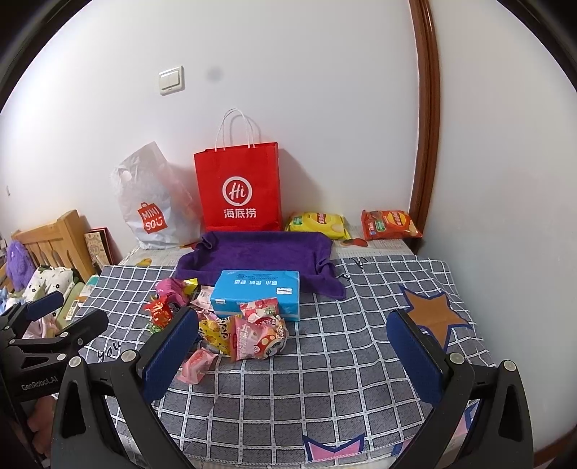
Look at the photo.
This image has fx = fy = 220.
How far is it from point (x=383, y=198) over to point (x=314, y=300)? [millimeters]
462 millimeters

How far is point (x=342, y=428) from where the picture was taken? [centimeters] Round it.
21 centimeters from the camera.

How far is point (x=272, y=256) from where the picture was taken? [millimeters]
Maybe 567 millimeters.

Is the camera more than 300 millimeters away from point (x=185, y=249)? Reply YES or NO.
YES

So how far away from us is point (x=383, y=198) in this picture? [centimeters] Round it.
70 centimeters.

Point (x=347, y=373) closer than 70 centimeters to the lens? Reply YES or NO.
YES

